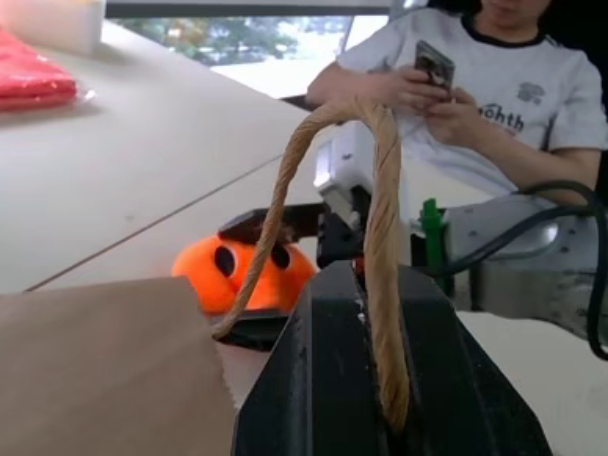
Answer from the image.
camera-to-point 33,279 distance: 357 mm.
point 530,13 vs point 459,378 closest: Point 459,378.
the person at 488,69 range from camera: 1112 mm.
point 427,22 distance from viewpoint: 1150 mm.
